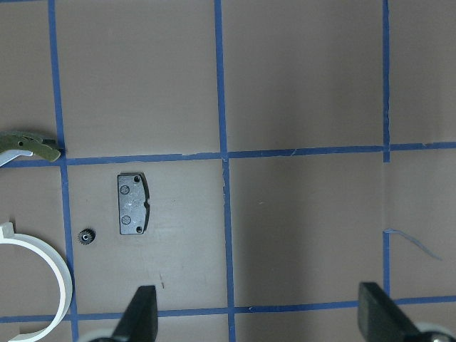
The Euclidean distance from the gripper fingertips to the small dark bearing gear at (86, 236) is 0.404 metres.
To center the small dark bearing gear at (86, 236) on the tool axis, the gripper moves 0.227 metres left and 0.074 metres down.
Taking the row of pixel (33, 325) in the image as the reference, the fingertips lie above it.
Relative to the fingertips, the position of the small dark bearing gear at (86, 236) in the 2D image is higher.
